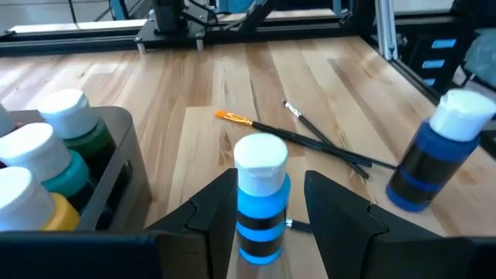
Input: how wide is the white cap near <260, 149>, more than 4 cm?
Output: nope
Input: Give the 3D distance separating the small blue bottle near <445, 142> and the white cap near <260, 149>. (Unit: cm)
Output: 12.3
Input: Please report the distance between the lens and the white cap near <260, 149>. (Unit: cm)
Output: 12.1
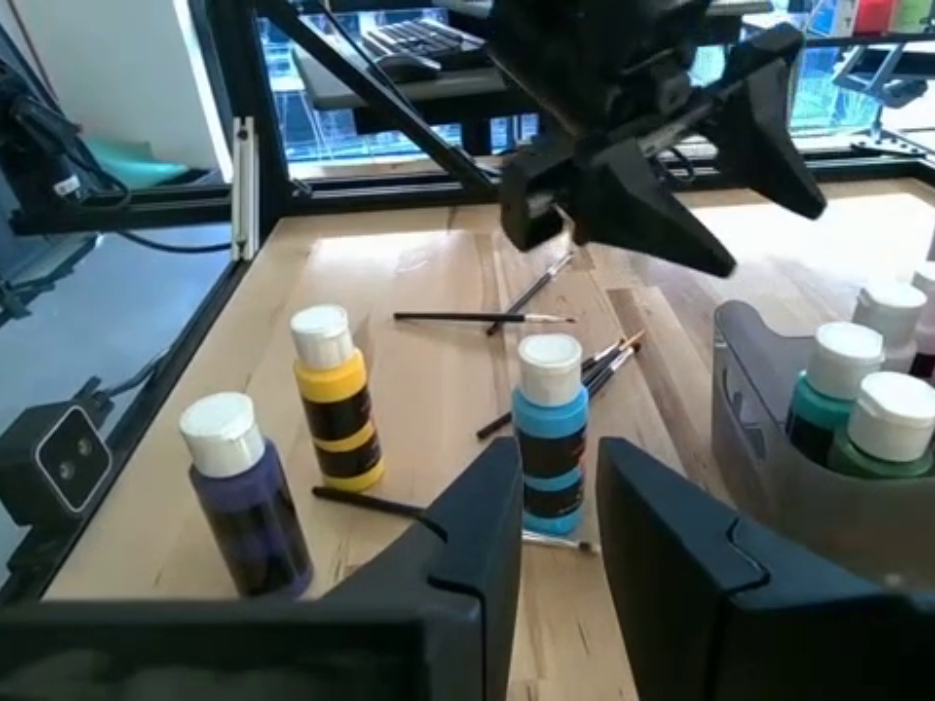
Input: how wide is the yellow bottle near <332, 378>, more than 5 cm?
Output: nope
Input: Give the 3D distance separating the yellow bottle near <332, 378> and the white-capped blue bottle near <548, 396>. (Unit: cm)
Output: 10.6
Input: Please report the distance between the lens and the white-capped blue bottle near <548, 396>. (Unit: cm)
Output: 26.5
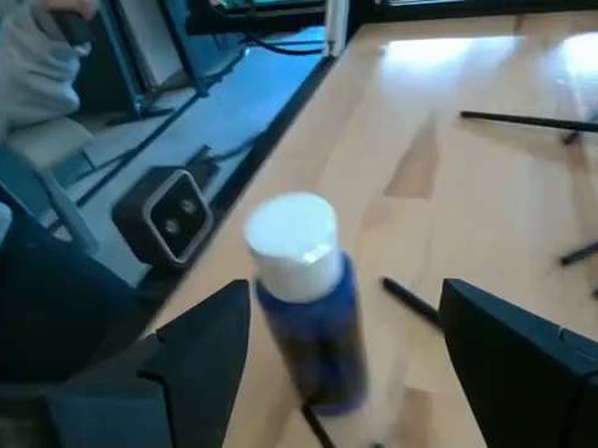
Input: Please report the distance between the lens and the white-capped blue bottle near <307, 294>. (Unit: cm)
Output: 12.0
